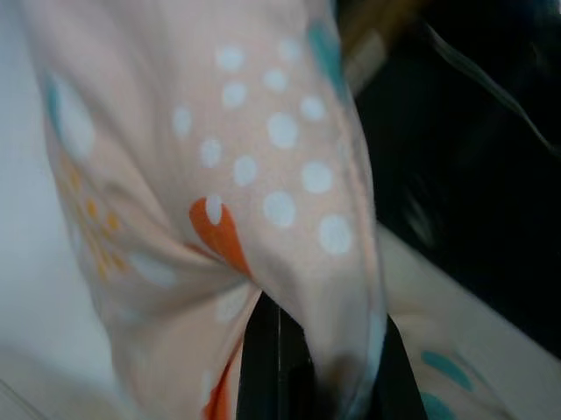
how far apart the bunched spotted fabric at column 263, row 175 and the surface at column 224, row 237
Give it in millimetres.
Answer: roughly 17 millimetres
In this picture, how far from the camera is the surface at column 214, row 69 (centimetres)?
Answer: roughly 8.4 centimetres
